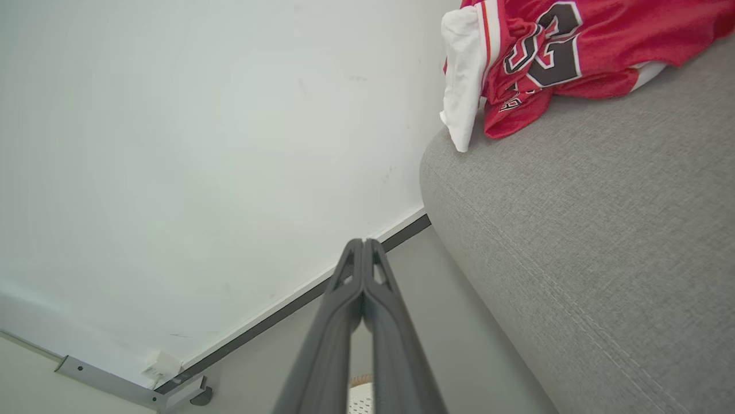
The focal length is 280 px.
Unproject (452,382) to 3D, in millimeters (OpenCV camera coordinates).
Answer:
(155, 278, 506)

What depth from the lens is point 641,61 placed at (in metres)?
0.199

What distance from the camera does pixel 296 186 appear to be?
69.2cm

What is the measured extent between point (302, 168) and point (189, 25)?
0.334 meters

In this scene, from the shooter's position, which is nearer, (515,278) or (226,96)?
(515,278)

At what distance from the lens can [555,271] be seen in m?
0.203

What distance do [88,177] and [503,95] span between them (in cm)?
82.3

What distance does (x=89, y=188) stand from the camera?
0.609 metres

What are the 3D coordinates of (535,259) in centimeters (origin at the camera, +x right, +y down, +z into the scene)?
(13.4, 2.3, 22.0)

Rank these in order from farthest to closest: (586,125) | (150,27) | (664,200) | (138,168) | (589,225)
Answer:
(138,168) → (150,27) → (586,125) → (589,225) → (664,200)

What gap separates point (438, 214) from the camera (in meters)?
0.393

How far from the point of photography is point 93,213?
640 millimetres

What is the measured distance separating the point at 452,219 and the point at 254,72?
48.9cm

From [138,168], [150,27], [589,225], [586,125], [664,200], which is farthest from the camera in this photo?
[138,168]

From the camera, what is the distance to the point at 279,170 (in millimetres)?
664

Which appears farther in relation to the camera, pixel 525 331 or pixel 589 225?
pixel 525 331

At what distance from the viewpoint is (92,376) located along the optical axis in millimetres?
719

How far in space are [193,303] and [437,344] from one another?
71.8 cm

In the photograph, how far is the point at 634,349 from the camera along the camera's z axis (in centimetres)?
15.1

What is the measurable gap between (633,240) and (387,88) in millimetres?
551

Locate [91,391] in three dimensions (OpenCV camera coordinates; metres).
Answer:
(-0.750, 0.440, 0.716)

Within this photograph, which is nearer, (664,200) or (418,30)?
(664,200)

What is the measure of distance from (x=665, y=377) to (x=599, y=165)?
0.479 ft
